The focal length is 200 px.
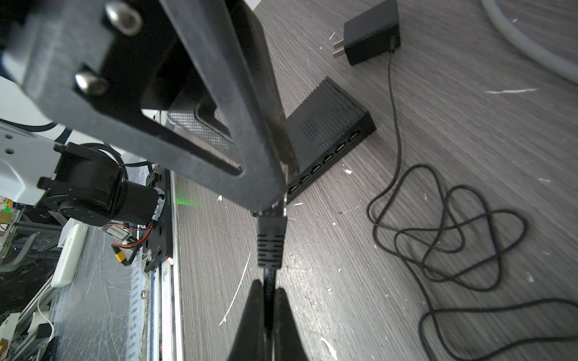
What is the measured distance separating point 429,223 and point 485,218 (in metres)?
0.029

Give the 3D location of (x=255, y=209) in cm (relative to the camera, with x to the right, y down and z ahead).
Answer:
(-0.8, 0.9, 7.2)

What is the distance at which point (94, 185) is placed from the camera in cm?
26.7

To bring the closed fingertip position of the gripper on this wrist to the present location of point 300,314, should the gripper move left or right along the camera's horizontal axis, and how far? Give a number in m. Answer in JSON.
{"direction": "right", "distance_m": 0.021}

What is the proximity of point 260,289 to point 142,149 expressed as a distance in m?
0.069

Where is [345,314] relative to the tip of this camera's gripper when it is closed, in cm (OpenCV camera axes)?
(5.4, 4.4, 6.0)

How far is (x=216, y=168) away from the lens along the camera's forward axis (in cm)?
6.9

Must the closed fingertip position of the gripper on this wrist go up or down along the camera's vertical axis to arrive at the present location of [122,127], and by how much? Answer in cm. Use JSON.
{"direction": "up", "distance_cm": 6.7}

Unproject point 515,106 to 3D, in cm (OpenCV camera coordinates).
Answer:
(15.9, -4.7, 13.4)

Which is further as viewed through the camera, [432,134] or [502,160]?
[432,134]

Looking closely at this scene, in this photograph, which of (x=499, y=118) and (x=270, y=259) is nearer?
(x=270, y=259)

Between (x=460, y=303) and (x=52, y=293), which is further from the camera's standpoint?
(x=52, y=293)

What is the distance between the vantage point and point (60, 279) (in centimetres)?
52.5

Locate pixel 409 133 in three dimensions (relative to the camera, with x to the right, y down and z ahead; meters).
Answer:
(0.111, -0.038, 0.168)

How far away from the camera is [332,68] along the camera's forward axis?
24.1 centimetres

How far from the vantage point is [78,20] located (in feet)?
0.168

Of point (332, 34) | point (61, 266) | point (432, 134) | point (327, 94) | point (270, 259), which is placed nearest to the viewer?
point (270, 259)

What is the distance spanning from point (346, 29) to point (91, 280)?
0.663m

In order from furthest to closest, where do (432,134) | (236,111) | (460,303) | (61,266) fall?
(61,266) → (432,134) → (460,303) → (236,111)

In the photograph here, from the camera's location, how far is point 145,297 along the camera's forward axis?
0.308m

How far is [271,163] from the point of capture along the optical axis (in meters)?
0.066

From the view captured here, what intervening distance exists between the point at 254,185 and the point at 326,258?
0.438 ft

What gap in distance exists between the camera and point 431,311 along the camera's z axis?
127 mm

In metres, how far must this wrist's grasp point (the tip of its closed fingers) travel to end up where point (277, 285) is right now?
0.109

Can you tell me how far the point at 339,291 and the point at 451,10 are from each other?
248mm

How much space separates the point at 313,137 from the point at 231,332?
0.202 meters

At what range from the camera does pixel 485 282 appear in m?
0.119
